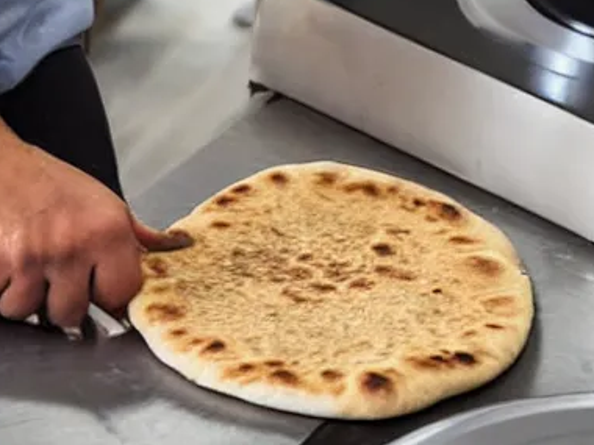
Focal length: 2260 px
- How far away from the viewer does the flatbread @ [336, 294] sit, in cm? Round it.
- approximately 140cm
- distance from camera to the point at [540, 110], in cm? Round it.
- approximately 147cm
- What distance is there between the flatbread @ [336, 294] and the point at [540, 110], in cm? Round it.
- approximately 19cm
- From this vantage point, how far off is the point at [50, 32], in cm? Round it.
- approximately 167cm
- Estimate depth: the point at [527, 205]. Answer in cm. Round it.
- approximately 150cm
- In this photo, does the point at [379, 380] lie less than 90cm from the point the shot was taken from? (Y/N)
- N
